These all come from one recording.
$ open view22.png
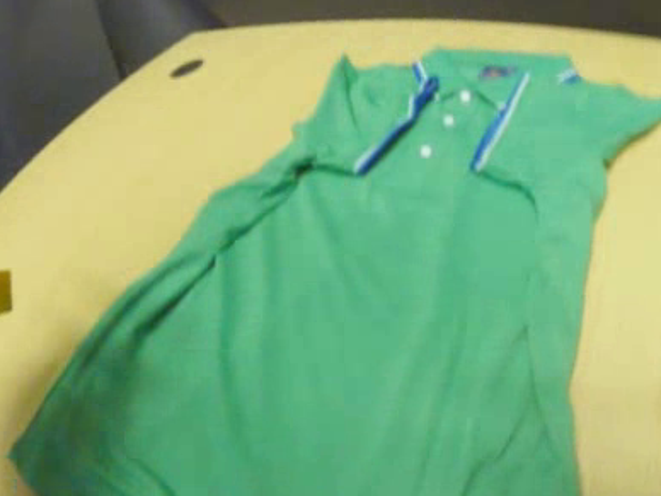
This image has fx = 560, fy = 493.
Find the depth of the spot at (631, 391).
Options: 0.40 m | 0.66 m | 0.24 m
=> 0.24 m
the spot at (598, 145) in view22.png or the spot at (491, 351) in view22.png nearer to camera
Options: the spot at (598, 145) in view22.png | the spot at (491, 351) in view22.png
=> the spot at (491, 351) in view22.png
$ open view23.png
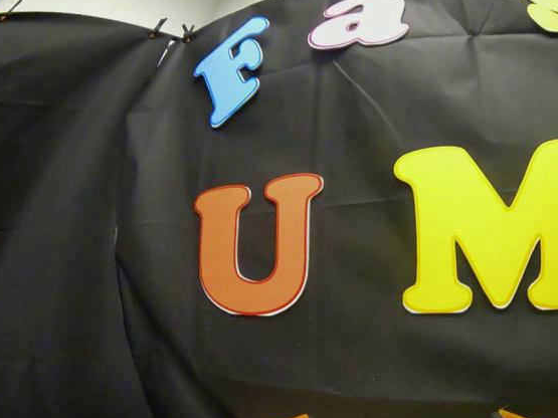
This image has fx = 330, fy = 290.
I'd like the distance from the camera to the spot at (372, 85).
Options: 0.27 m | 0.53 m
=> 0.53 m
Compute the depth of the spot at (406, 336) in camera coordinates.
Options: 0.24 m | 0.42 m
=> 0.42 m
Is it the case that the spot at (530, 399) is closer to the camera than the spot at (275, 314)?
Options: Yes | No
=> Yes
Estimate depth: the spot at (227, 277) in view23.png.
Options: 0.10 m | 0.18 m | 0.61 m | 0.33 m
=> 0.61 m
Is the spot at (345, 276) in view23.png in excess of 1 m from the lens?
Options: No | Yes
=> No
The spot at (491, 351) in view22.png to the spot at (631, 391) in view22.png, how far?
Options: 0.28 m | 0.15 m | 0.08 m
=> 0.08 m
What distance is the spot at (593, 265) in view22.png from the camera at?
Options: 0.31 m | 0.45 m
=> 0.31 m
